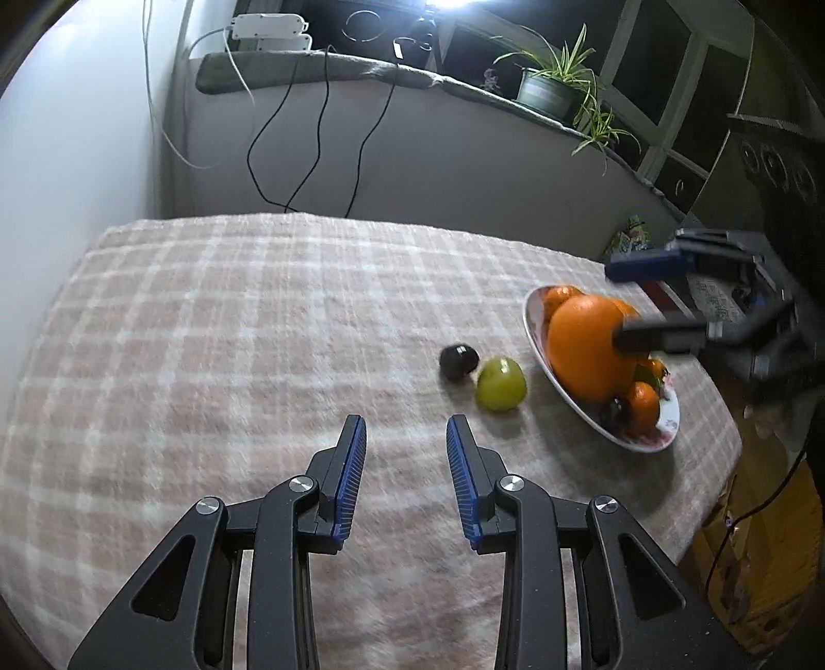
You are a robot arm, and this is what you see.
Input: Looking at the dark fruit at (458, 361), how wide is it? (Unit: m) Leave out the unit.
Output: 0.03
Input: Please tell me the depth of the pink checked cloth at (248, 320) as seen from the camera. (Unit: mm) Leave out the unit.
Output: 197
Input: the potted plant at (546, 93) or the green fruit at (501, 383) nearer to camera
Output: green fruit
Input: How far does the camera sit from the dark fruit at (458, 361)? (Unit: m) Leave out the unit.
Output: 0.20
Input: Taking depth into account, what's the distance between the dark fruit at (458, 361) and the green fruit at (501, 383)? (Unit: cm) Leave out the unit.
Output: 3
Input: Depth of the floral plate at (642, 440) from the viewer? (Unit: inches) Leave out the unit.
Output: 7
